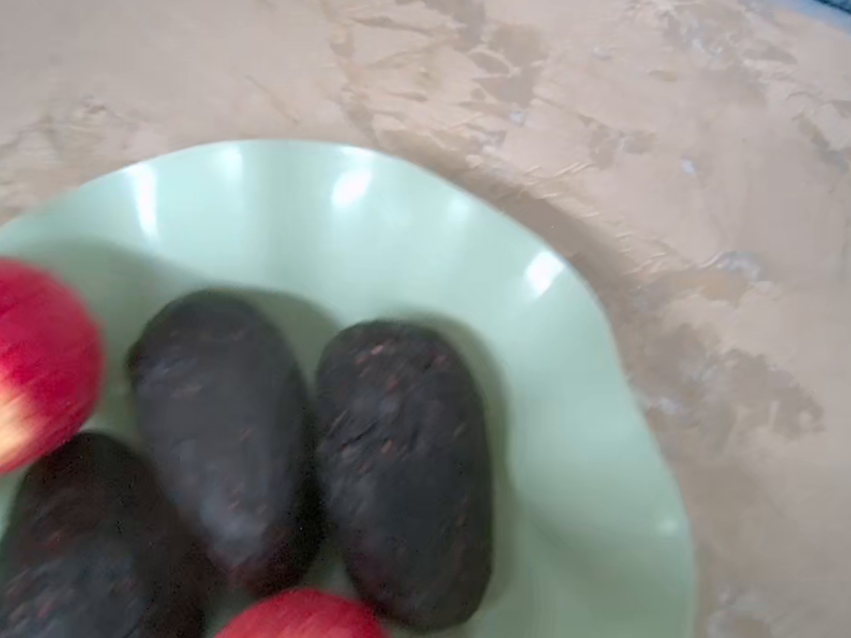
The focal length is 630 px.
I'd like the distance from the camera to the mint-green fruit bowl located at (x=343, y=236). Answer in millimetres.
It's about 213 millimetres away.
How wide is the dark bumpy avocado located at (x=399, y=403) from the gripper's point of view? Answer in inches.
That'd be about 2.0 inches.
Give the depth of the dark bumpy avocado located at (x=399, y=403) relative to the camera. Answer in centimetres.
Approximately 18.0 centimetres.
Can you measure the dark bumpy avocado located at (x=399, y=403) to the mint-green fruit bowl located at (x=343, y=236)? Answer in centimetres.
6.4 centimetres
